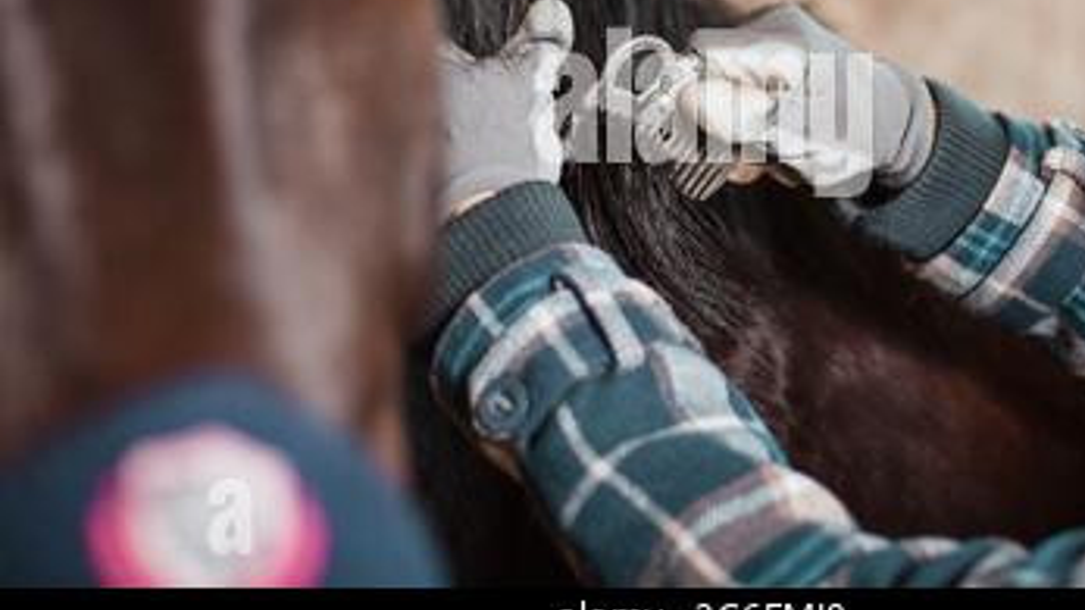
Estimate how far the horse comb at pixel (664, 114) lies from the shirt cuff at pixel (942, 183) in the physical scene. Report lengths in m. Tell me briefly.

Close to 0.19 m.

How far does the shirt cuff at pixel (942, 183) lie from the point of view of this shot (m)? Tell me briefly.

Close to 1.68 m.

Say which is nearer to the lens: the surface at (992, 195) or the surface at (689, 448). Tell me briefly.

The surface at (689, 448) is nearer the lens.

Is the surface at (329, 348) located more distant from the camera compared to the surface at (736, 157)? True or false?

false

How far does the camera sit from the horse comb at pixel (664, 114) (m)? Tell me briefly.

1.62 m or so.

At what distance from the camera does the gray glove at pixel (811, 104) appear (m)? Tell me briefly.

About 1.63 m.

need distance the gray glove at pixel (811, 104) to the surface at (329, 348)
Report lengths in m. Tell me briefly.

The distance is about 0.48 m.

